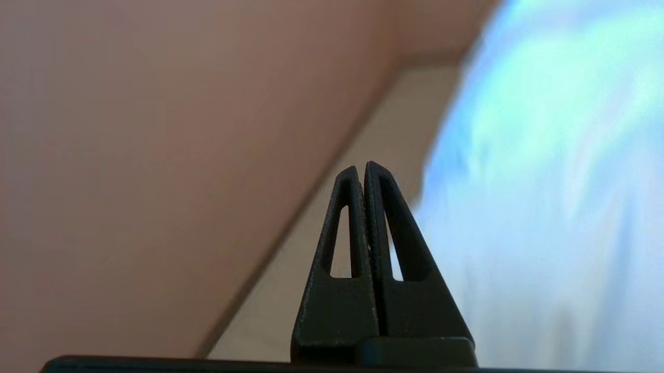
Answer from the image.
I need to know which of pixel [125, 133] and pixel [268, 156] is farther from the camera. Pixel [268, 156].
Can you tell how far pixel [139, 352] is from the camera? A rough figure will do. 846 mm.
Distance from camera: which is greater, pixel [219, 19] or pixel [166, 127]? Pixel [219, 19].
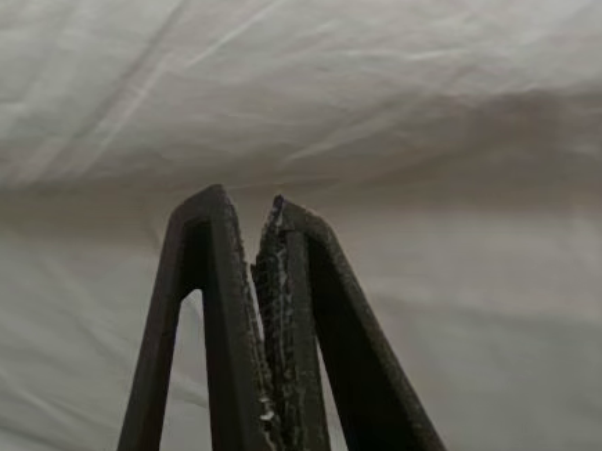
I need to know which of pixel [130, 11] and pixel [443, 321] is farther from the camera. Pixel [443, 321].
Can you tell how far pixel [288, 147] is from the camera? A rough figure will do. 261 mm.
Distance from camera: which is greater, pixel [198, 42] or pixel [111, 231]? Pixel [111, 231].
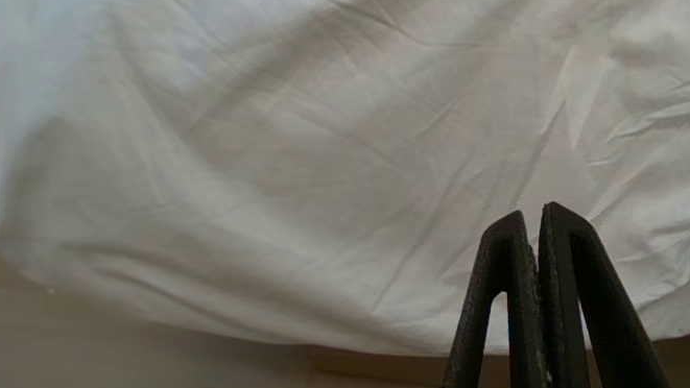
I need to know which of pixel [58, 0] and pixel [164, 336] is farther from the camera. Pixel [164, 336].
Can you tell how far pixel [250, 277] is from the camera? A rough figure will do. 515 mm.
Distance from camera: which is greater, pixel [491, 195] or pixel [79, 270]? Pixel [79, 270].
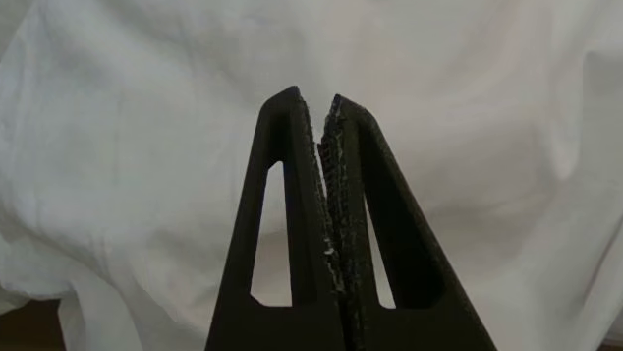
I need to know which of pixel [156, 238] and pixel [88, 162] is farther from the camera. Pixel [88, 162].
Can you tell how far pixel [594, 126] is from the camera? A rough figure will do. 248 mm.
